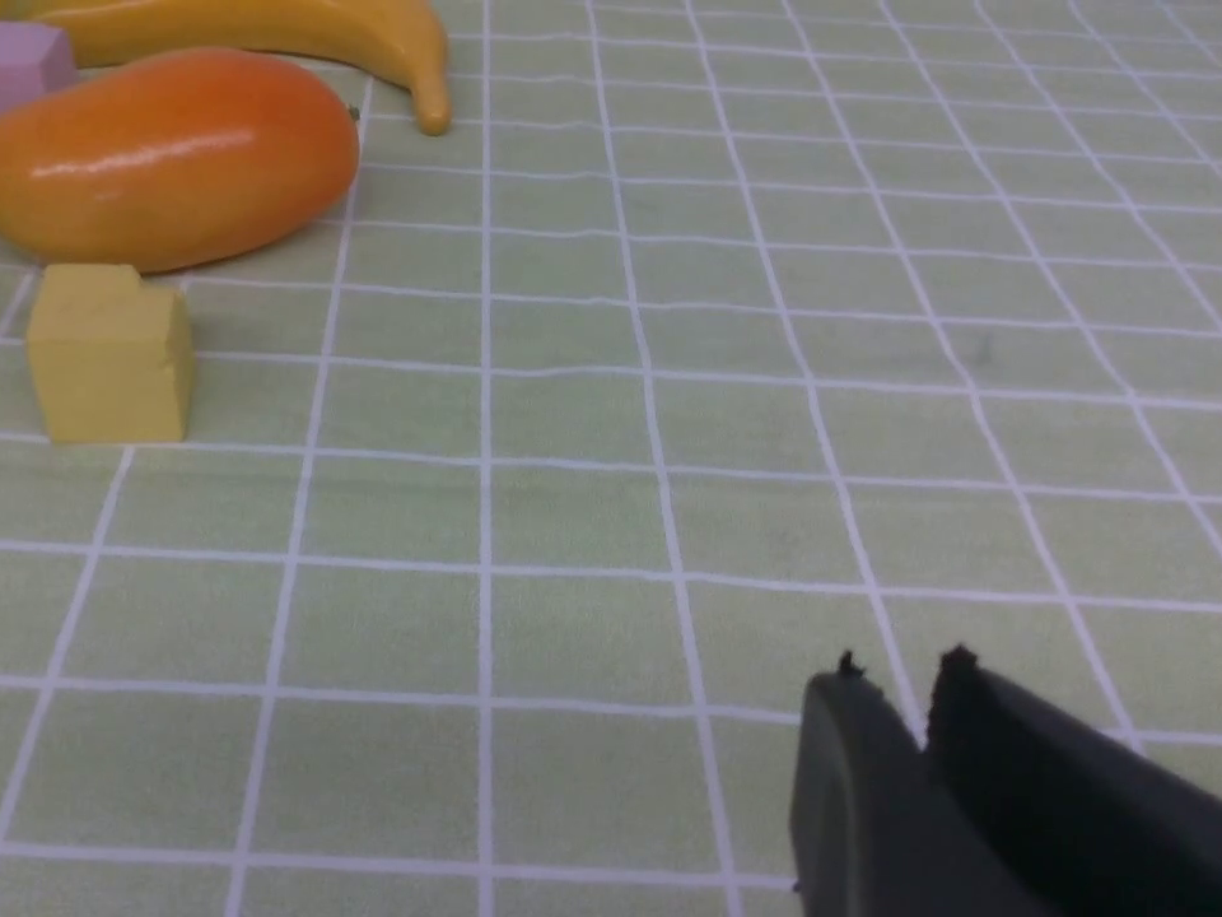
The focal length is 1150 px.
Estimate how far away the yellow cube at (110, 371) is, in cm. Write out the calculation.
Actual span ≈ 4.9 cm
Edge pixels: (110, 264), (110, 443)
Span in pixels = 443 - 264 = 179 px
Depth = focal length · actual span / span in pixels = 1150 · 4.9 / 179 = 31.5 cm
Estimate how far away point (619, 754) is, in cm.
25.3
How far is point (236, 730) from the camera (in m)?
0.25
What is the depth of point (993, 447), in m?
0.33
